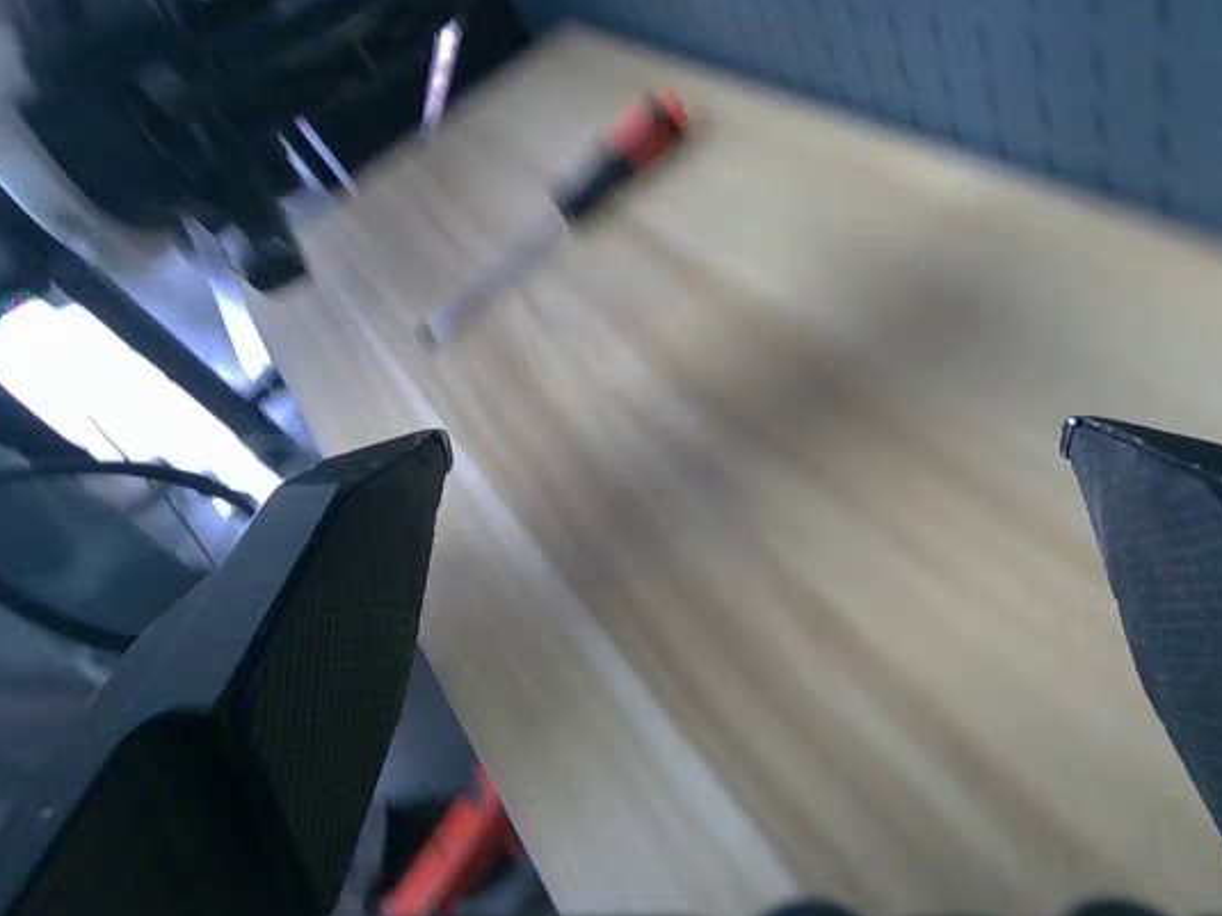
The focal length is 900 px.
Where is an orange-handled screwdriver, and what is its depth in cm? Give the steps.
Position in the image: (654, 126)
Endpoints: (435, 345), (679, 101)
Size in the image = sqrt((679 - 435)**2 + (345 - 101)**2) = 345 px
True size ~ 17.7 cm
Depth = focal length * true size / size in the image = 900 * 17.7 / 345 = 46.2 cm
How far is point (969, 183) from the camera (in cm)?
36.2
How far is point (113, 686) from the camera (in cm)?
6.2
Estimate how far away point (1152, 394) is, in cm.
27.1
